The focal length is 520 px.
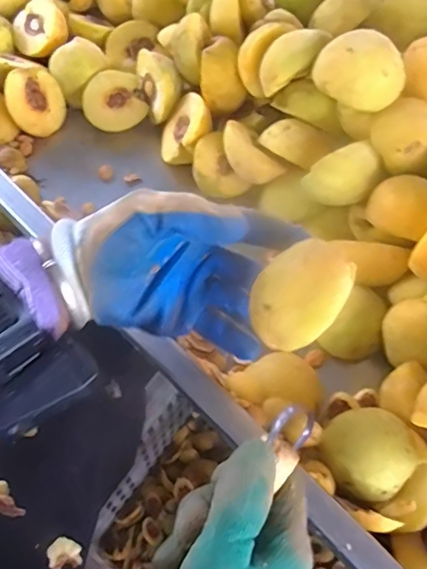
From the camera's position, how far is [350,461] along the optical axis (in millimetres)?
338

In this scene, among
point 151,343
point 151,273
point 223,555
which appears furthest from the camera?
point 151,343

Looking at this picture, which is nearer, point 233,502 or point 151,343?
point 233,502

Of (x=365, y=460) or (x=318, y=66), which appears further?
(x=318, y=66)

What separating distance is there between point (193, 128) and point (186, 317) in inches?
9.48

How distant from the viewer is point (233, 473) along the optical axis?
0.828 ft

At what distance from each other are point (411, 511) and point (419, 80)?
33.3 cm

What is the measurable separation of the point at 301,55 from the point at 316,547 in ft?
1.88

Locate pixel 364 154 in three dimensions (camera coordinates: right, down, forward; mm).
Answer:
(118, -102, 421)

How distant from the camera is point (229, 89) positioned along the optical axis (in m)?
0.51

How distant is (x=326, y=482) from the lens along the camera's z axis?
13.07 inches

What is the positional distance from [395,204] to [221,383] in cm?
19.2

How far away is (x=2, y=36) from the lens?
580 mm

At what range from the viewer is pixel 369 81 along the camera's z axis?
414mm

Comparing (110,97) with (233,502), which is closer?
(233,502)

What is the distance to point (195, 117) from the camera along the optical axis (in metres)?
0.51

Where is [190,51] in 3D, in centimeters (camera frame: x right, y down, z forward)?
(-2.3, -22.4, 51.2)

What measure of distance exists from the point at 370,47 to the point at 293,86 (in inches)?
2.99

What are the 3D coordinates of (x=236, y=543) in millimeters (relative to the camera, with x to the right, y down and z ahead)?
(11, 119, 233)

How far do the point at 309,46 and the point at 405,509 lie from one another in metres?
0.36

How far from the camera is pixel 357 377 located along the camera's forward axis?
0.44 metres

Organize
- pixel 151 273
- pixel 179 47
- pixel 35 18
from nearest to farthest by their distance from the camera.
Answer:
pixel 151 273 < pixel 179 47 < pixel 35 18

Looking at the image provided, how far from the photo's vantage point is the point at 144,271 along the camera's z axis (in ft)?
1.06
